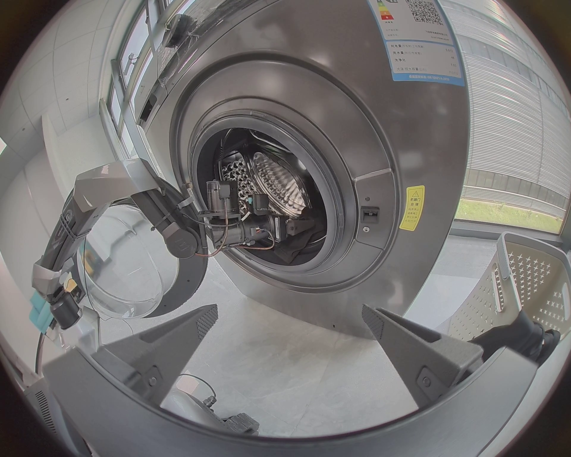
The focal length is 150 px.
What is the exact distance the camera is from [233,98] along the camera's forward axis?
15.5 centimetres

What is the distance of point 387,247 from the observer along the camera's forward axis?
0.591 ft

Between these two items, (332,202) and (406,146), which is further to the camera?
(332,202)

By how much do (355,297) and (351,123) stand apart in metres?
0.294

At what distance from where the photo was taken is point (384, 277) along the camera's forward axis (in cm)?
21.1

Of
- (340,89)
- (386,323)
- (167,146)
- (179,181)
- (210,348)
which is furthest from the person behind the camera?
(210,348)

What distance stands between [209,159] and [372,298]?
1.388ft

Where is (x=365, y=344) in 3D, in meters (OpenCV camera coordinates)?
(0.258, 0.377, 0.392)

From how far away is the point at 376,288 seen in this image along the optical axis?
234 mm

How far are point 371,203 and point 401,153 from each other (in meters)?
0.064

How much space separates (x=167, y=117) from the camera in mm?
211

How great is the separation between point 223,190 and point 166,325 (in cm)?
21.3

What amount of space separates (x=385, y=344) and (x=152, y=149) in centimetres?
55.6

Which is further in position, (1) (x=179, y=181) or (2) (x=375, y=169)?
(1) (x=179, y=181)

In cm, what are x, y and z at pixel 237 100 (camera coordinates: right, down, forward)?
(-6.0, -15.9, 15.4)

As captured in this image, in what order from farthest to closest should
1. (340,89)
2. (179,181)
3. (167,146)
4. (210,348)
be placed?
(210,348) → (179,181) → (167,146) → (340,89)

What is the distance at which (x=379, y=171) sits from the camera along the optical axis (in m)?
0.136

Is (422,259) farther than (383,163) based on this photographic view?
Yes

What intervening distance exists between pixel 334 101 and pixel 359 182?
0.284ft

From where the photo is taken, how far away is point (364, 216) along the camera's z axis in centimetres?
17.7

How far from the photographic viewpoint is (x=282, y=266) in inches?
13.65

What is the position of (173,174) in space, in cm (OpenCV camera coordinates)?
(-27.8, -13.2, 32.2)

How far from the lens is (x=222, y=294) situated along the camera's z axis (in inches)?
28.55
